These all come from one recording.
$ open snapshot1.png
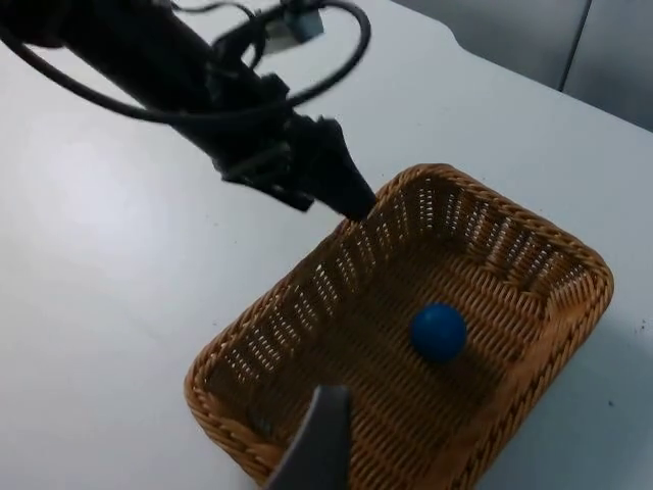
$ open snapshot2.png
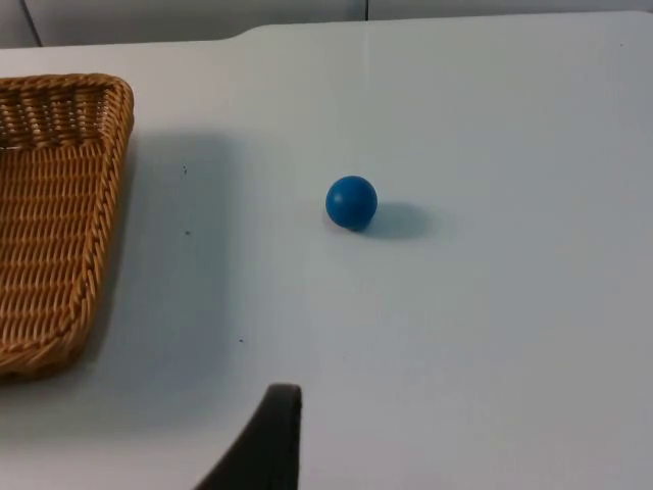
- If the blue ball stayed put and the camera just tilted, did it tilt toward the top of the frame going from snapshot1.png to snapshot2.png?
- no
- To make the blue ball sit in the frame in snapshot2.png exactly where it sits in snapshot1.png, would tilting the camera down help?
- no
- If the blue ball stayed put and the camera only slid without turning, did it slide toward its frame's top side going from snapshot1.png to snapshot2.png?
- no
